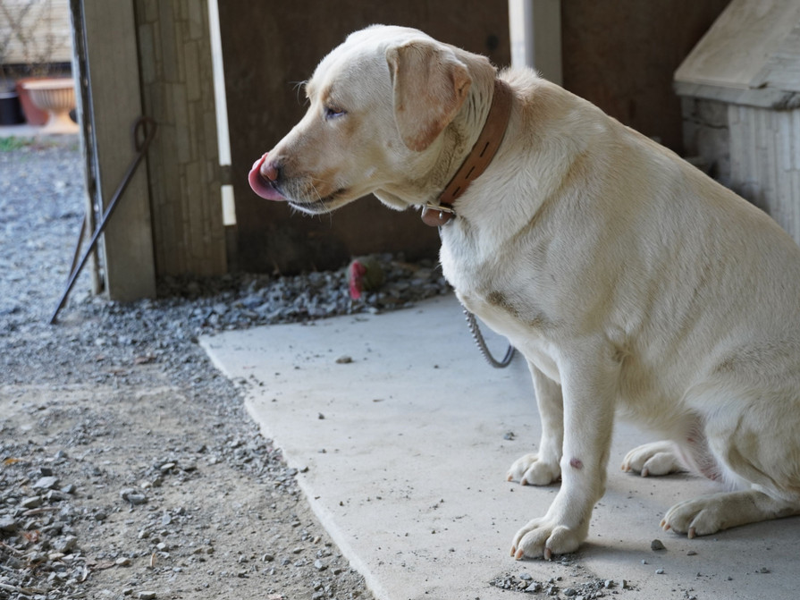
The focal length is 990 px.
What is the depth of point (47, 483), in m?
3.516
